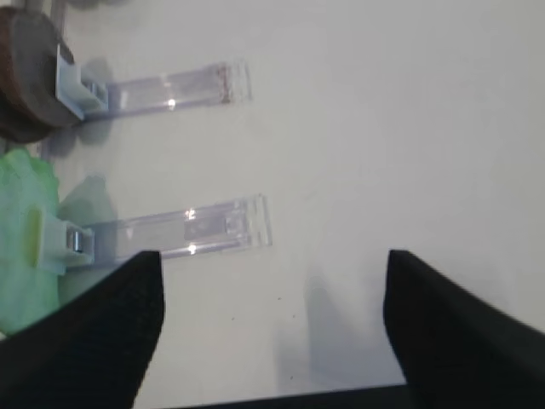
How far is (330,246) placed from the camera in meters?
0.291

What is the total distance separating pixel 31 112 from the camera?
0.276 meters

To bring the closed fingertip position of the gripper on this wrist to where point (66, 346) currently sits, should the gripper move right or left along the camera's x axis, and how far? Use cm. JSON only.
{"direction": "left", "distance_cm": 3.5}

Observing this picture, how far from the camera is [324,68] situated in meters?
0.346

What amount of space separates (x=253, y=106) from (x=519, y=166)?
0.203m

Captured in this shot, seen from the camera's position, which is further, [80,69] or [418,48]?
[418,48]

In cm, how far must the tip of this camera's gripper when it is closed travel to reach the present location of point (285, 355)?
16.7

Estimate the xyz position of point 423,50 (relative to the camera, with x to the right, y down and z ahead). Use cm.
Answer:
(12.2, -11.6, 34.4)

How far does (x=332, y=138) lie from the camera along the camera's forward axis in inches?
12.67

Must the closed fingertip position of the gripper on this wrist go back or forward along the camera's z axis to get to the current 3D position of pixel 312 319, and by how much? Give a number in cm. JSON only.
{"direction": "forward", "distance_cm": 15.3}

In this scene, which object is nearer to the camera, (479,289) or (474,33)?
(479,289)

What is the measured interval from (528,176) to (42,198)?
33.3cm

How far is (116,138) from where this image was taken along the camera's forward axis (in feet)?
1.106

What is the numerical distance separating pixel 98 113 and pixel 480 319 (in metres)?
0.336

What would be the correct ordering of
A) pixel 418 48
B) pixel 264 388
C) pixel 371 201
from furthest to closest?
pixel 418 48, pixel 371 201, pixel 264 388

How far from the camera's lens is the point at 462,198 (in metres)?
0.296

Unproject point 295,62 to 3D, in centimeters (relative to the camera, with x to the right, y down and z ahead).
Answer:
(1.7, -10.9, 35.1)

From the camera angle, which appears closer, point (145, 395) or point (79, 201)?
point (145, 395)

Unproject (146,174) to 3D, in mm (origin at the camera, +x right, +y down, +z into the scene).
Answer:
(-100, -13, 323)

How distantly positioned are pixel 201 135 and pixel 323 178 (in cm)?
10.3

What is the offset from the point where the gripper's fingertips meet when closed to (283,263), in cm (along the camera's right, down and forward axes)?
(0.7, 2.5, 16.7)

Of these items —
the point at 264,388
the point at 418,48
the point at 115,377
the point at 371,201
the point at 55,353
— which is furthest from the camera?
the point at 418,48

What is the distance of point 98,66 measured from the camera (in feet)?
1.199

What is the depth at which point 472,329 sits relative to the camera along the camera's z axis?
7.7 cm

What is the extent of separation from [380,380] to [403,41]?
26.2 centimetres

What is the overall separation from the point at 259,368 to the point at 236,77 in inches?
8.91

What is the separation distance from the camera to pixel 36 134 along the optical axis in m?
0.304
